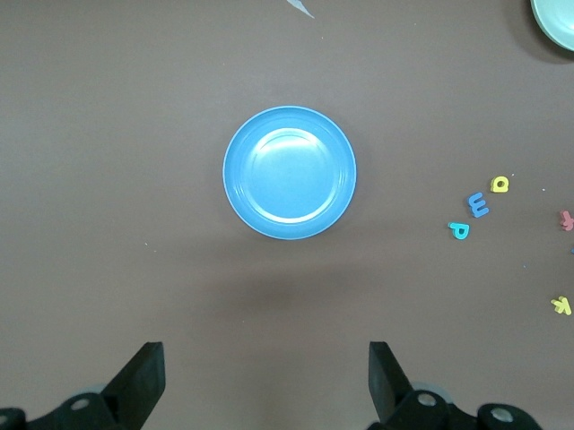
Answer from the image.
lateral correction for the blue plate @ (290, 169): Right.
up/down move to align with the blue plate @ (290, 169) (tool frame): 4.1 inches up.
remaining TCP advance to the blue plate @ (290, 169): 14.9 inches.
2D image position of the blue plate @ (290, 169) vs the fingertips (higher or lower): Higher.
